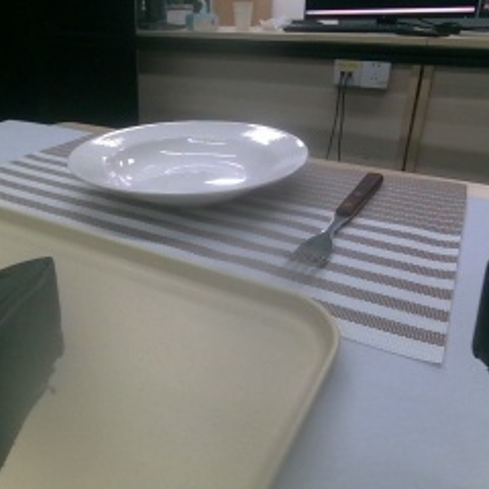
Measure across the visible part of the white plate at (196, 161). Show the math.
True span ≈ 19.5 cm
Edges: (70, 164), (302, 164)
Span in the image = 302 - 70 = 232 px
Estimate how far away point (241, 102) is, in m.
1.597
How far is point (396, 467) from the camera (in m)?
0.162
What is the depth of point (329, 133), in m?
1.519
